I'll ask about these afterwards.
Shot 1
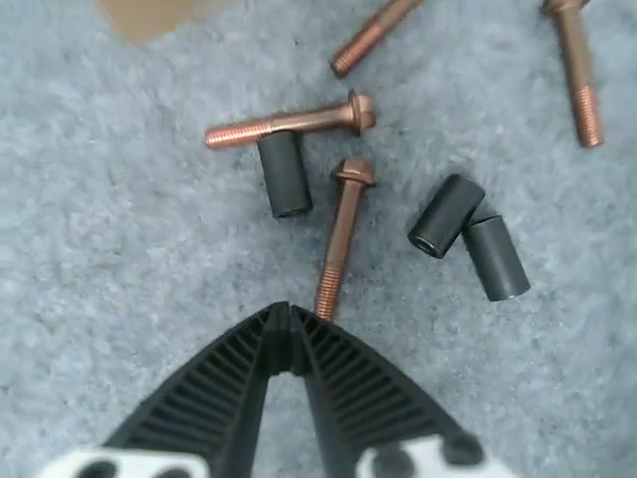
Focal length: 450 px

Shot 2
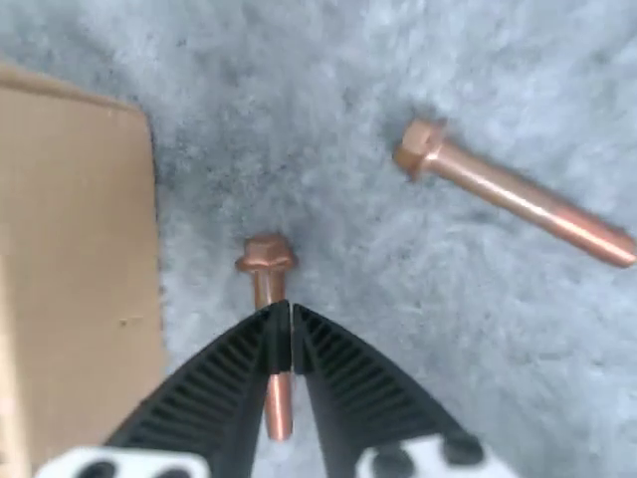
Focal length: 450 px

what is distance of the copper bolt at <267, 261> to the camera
13.8 centimeters

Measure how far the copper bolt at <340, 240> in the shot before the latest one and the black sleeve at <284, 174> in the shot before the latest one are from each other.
3.3 centimeters

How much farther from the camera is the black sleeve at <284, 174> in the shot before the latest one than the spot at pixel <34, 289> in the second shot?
6.1 centimeters

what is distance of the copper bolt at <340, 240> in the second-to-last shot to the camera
17.4 centimeters

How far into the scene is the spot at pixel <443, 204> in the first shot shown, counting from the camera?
17.5 centimeters

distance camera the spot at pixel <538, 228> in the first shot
18.4 centimeters

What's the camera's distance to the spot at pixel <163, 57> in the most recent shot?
14.2 centimeters

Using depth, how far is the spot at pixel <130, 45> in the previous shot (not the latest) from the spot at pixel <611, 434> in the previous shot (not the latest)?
25.5 centimeters

